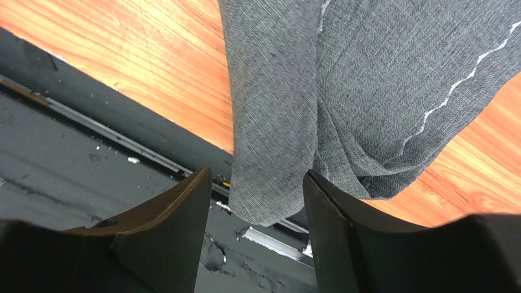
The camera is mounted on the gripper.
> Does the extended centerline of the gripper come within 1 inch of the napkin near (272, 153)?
Yes
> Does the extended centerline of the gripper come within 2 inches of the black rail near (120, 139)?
No
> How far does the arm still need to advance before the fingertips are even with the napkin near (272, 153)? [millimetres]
About 11 millimetres
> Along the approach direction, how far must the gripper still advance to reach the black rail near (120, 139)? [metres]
About 0.047 metres
